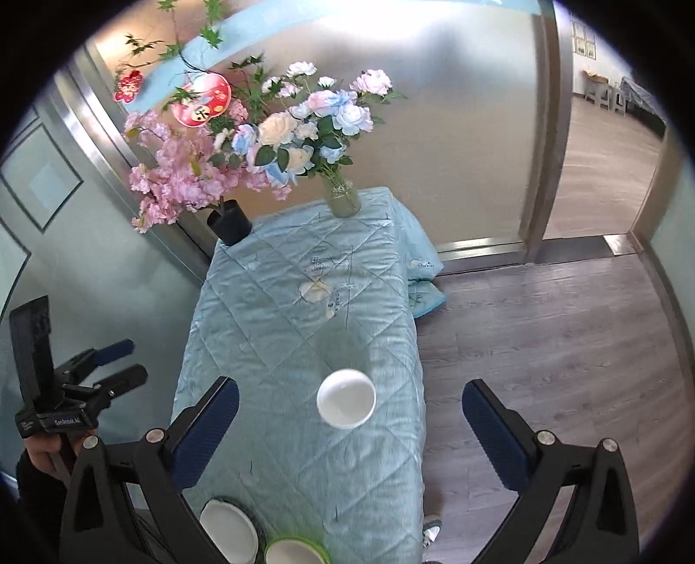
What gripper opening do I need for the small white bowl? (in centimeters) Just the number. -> 9.2
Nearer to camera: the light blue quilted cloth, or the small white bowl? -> small white bowl
